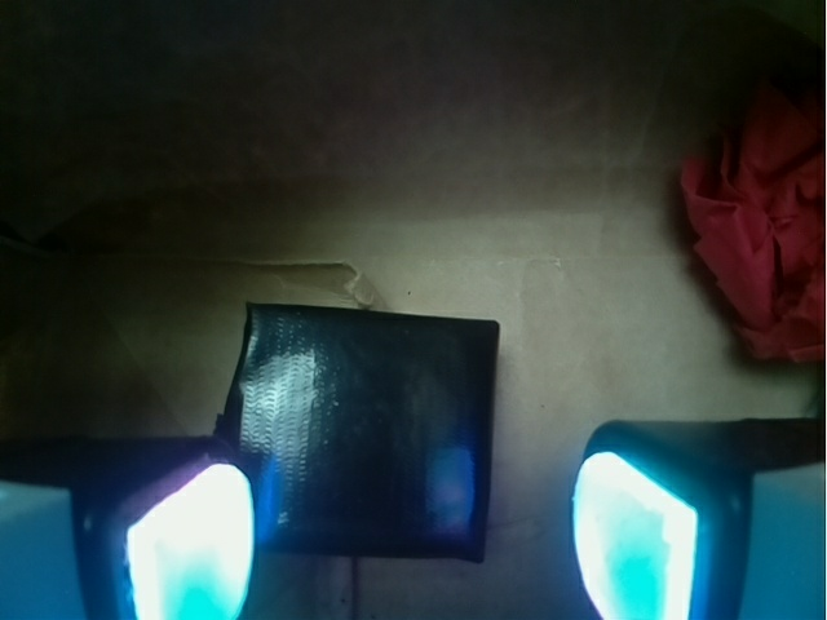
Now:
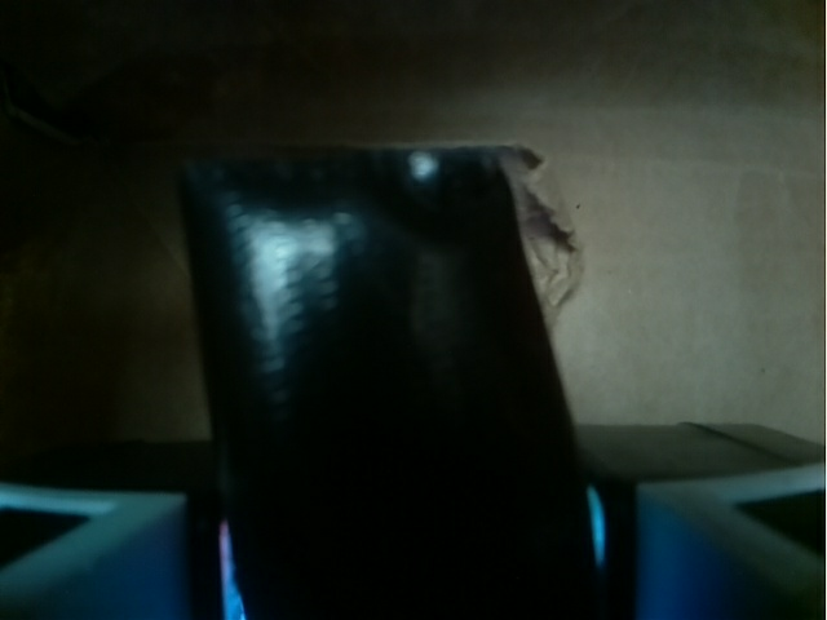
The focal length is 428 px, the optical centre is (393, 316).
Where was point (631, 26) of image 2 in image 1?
[439, 163]
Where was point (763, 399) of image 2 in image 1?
[543, 426]
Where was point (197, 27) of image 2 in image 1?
[132, 179]
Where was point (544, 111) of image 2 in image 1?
[383, 226]
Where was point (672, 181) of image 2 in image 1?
[475, 271]
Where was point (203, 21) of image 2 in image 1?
[136, 175]
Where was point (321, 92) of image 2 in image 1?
[226, 216]
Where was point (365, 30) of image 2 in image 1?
[253, 174]
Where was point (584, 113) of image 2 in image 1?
[411, 225]
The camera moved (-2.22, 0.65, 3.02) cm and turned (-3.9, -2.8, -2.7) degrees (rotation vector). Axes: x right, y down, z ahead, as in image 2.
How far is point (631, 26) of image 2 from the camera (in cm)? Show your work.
Match in image 1: (439, 163)
Lens distortion: too large to triangulate
Depth ≈ 6.6 cm
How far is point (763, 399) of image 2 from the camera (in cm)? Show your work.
Match in image 1: (543, 426)
Lens distortion: too large to triangulate
Depth ≈ 6.3 cm
